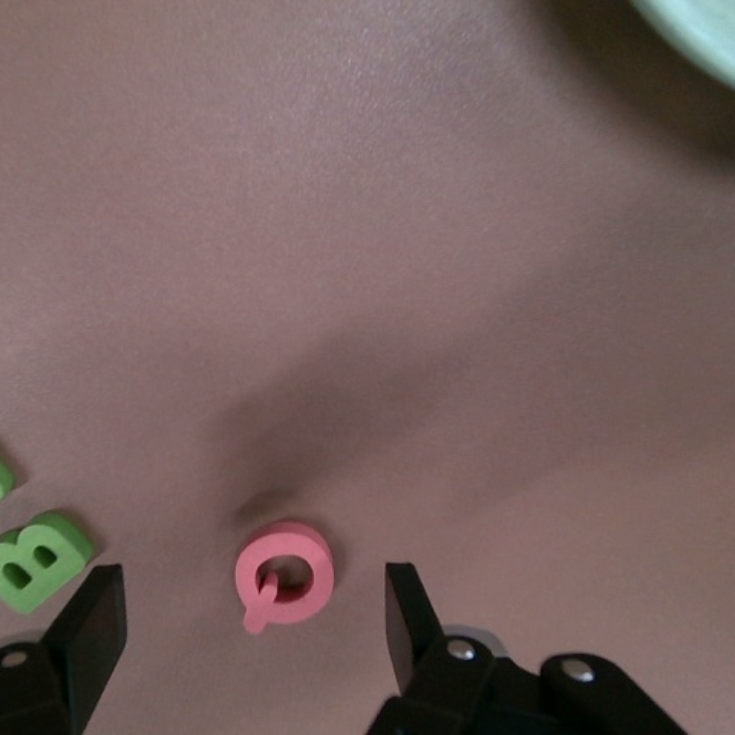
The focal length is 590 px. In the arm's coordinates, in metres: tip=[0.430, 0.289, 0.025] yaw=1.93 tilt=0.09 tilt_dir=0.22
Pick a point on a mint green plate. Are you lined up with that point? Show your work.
Mint green plate: at (729, 37)
Spot straight below the gripper: (258, 542)
Gap right in the image ≈ 0.123 m
Gap up in the image ≈ 0.142 m
Image right, in the arm's axes = (cos(yaw), sin(yaw)) = (cos(1.93), sin(1.93)) = (-0.352, 0.936)
Image up, in the arm's axes = (-sin(yaw), cos(yaw)) = (-0.936, -0.352)
Move = gap right × image right + gap up × image up = 0.123 × (-0.352, 0.936) + 0.142 × (-0.936, -0.352) = (-0.176, 0.065) m
New position = tip + move = (0.430, 0.289) + (-0.176, 0.065) = (0.254, 0.354) m
Distance to move = √((-0.176)² + 0.065²) = 0.188 m
Lined up (within 0.02 m)? 0.188 ≥ 0.02, so no
